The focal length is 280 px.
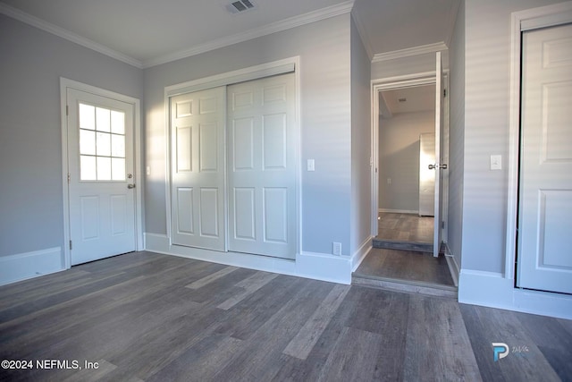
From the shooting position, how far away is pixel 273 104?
3.04 meters

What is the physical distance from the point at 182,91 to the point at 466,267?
3715 millimetres

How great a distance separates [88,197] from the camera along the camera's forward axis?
3.43 m

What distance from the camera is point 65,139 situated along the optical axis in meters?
3.18

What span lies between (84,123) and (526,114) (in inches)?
177

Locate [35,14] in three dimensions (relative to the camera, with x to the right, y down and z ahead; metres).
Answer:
(-2.54, -1.78, 2.79)

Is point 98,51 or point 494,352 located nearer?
point 494,352

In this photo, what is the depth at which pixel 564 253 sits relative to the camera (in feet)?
6.57

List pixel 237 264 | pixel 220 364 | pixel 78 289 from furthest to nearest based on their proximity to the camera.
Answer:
pixel 237 264, pixel 78 289, pixel 220 364

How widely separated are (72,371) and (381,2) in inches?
140

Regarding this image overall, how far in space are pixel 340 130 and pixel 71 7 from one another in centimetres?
285

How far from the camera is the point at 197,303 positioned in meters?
2.27

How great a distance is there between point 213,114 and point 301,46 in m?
1.33

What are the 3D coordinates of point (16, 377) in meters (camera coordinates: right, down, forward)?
(-1.39, 0.97, 1.42)

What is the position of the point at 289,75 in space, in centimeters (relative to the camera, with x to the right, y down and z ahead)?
(3, -124, 296)

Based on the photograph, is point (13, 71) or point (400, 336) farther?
point (13, 71)

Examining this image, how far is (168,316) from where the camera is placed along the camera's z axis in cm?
206

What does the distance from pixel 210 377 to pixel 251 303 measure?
0.86m

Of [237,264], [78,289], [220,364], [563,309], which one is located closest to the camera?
[220,364]

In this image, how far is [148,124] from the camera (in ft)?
13.0

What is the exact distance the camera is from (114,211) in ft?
12.2

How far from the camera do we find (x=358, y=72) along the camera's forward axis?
3039 mm

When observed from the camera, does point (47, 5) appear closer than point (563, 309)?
No
